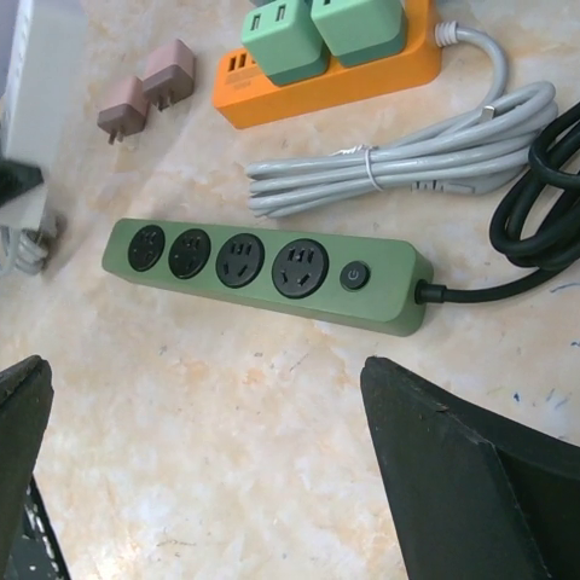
To separate the green power strip near (331,278) from the gripper, is it good advice to move the green power strip near (331,278) toward the camera image's right?
a: no
b: yes
b
If you read the image row by row starting at the top edge, which of the green power strip near (331,278) or the plug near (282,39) comes up first?
a: the green power strip
b: the plug
b
